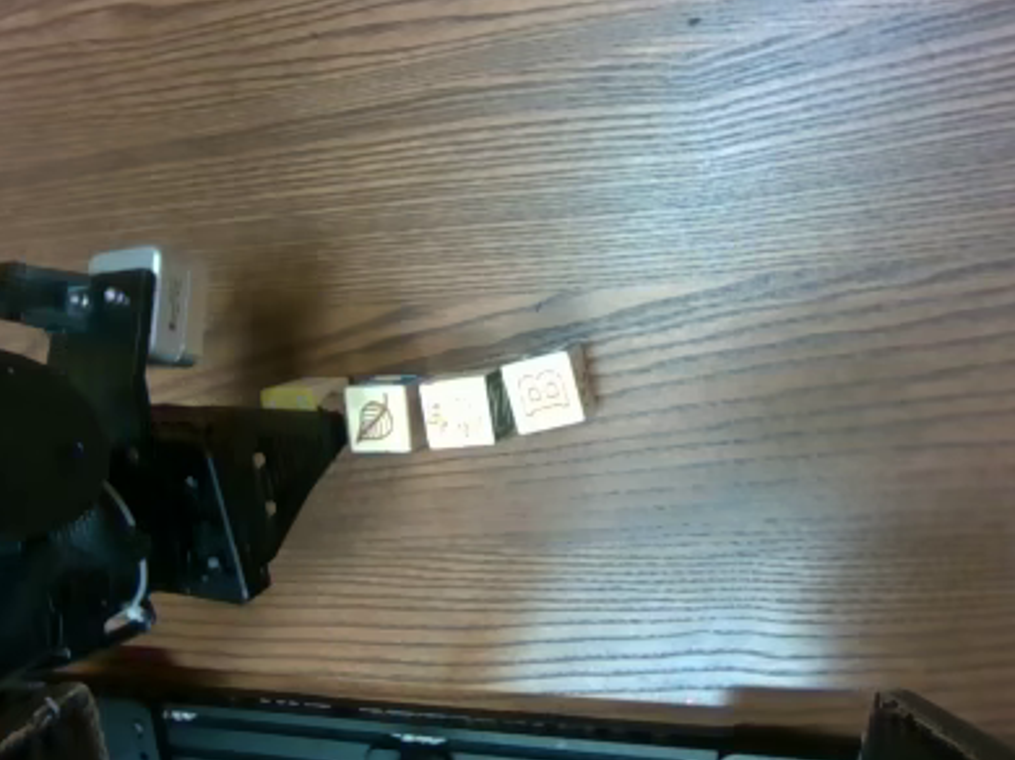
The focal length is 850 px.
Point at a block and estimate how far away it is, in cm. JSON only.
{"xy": [545, 378], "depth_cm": 35.1}
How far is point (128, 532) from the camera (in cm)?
27.8
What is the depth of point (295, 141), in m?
0.40
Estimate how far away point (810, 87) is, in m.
0.32
